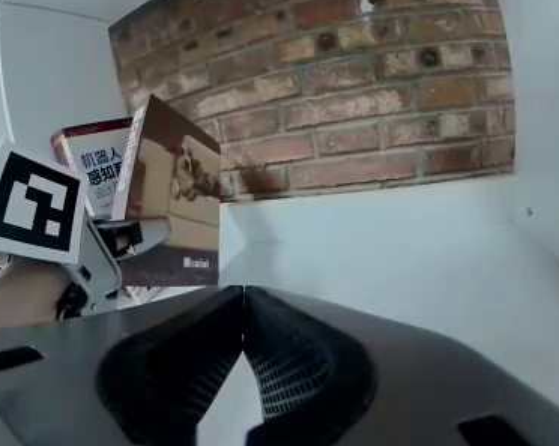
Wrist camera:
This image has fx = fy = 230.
which is nearer, the spot at (x=325, y=266) or the spot at (x=54, y=305)
The spot at (x=54, y=305).
How far away from the viewer does the spot at (x=337, y=170) sit, in centimetres?
42.0 cm.
Say the depth of the spot at (x=379, y=236). Measure in centimetres.
38.6 cm.
Can you tell how far the spot at (x=254, y=319) is from the camera, in centimetres?
10.5 cm.
what is distance of the spot at (x=383, y=156) to the camera
Measure in centimetres.
39.1 cm.
how far away is the spot at (x=337, y=263) from the camera in this shot
Measure in centimetres.
35.2 cm.
